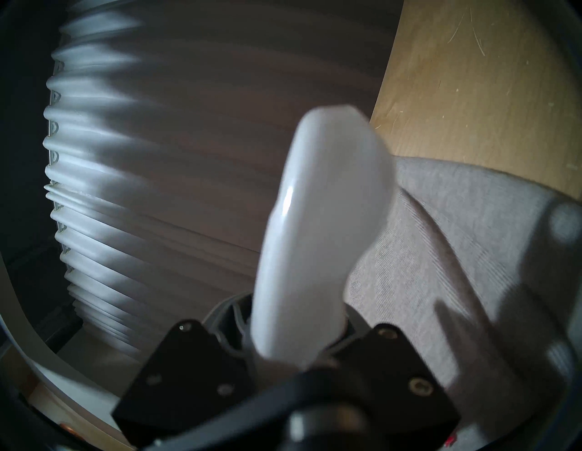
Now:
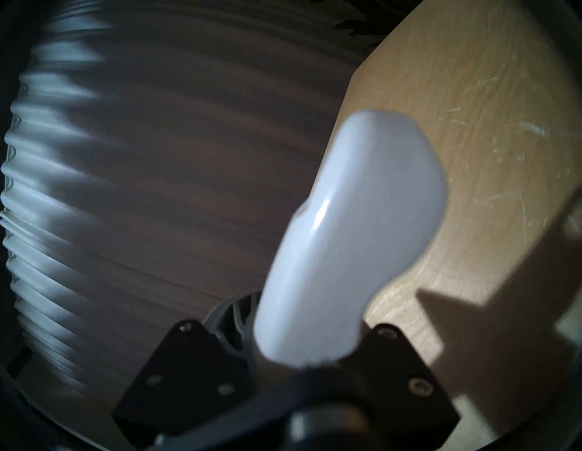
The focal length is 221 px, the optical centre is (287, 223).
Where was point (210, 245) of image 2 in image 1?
[258, 201]
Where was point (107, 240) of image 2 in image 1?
[158, 201]
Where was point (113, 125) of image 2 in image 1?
[155, 85]
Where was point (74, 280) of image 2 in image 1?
[128, 244]
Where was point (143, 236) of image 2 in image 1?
[193, 194]
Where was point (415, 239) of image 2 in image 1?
moved
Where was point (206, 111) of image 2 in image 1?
[248, 56]
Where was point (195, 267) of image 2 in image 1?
[244, 224]
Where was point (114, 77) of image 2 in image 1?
[151, 38]
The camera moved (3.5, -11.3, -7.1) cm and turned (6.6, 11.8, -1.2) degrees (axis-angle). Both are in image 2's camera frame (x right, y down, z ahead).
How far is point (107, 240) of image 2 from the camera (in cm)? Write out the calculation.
In image 1: (158, 201)
Lens distortion: too large to triangulate
Depth by eye ~ 116.7 cm
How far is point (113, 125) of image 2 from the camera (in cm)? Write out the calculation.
In image 1: (155, 85)
Lens distortion: too large to triangulate
Depth by eye ~ 101.9 cm
